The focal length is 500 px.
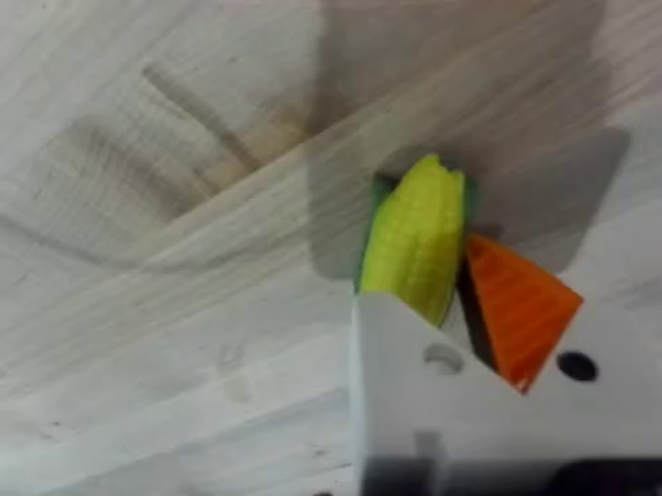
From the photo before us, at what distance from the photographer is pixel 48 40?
14.2cm

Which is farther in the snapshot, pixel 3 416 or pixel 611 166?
pixel 3 416

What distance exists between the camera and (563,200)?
0.177 m

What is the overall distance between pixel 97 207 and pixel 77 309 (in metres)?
0.055

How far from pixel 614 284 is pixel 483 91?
0.104m

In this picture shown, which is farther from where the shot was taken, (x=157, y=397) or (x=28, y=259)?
(x=157, y=397)

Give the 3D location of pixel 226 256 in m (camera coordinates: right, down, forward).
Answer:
(-0.040, 0.003, 0.191)

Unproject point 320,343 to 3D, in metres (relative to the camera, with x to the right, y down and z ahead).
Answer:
(-0.005, 0.042, 0.222)

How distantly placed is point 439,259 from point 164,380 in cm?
14.4

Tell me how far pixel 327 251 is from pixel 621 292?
12.2cm

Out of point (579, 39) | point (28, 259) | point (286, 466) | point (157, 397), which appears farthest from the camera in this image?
point (286, 466)

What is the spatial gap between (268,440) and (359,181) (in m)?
0.164

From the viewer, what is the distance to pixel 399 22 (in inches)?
5.52

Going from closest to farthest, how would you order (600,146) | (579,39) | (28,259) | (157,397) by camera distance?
(579,39) < (600,146) < (28,259) < (157,397)

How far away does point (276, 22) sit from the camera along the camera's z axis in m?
0.140

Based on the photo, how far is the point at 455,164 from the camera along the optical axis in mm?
168

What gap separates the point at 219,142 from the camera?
162 mm

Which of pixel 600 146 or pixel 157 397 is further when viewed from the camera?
pixel 157 397

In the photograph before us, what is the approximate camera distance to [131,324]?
0.213 m

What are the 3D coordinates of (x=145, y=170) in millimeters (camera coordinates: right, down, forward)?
(-62, -26, 168)

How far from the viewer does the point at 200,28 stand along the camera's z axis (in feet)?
0.462

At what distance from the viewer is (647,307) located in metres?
0.211

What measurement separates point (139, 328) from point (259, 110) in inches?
4.48
